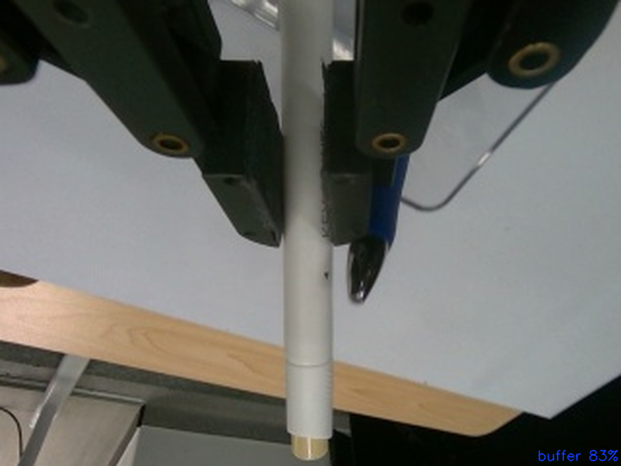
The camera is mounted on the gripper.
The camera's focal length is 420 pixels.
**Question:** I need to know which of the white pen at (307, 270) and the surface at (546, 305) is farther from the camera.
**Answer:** The surface at (546, 305).

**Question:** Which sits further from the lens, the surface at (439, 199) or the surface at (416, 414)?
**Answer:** The surface at (416, 414).

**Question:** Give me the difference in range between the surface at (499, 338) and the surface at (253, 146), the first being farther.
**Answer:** 27.8 cm.

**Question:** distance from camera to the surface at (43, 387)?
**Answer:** 137.3 cm.

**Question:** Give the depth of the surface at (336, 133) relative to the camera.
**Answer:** 7.6 cm.

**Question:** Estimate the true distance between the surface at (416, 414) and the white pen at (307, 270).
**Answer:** 43.8 cm.

